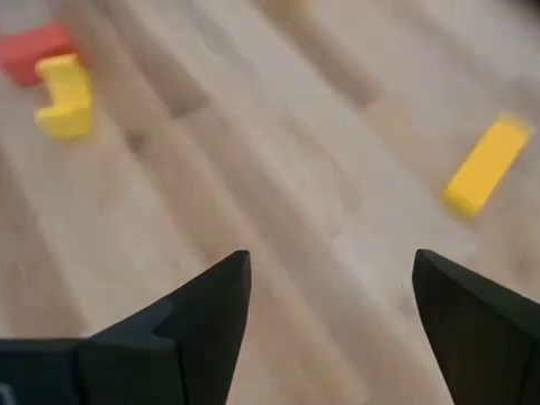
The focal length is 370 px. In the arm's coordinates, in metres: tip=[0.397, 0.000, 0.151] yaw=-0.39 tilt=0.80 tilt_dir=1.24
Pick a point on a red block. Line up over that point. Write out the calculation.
Red block: at (43, 43)
Where the gripper would land: (328, 328)
Offset right in the picture ≈ -0.234 m
Offset up in the picture ≈ 0.225 m
Picture right, in the arm's axes = (cos(yaw), sin(yaw)) = (cos(-0.39), sin(-0.39)) = (0.925, -0.380)
Picture up, in the arm's axes = (-sin(yaw), cos(yaw)) = (0.380, 0.925)
Move = offset right × picture right + offset up × picture up = -0.234 × (0.925, -0.380) + 0.225 × (0.380, 0.925) = (-0.131, 0.297) m
Goal = tip + move = (0.397, 0.000) + (-0.131, 0.297) = (0.266, 0.297) m
Length of the move = √((-0.131)² + 0.297²) = 0.325 m
Lined up before moving (within 0.02 m)? 0.325 ≥ 0.02, so no
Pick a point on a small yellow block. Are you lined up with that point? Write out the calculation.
Small yellow block: at (503, 141)
Where the gripper would land: (328, 328)
Offset right in the picture ≈ 0.140 m
Offset up in the picture ≈ 0.136 m
Picture right, in the arm's axes = (cos(yaw), sin(yaw)) = (cos(-0.39), sin(-0.39)) = (0.925, -0.380)
Picture up, in the arm's axes = (-sin(yaw), cos(yaw)) = (0.380, 0.925)
Move = offset right × picture right + offset up × picture up = 0.140 × (0.925, -0.380) + 0.136 × (0.380, 0.925) = (0.181, 0.073) m
Goal = tip + move = (0.397, 0.000) + (0.181, 0.073) = (0.578, 0.073) m
Length of the move = √(0.181² + 0.073²) = 0.195 m
Lined up (within 0.02 m)? 0.195 ≥ 0.02, so no
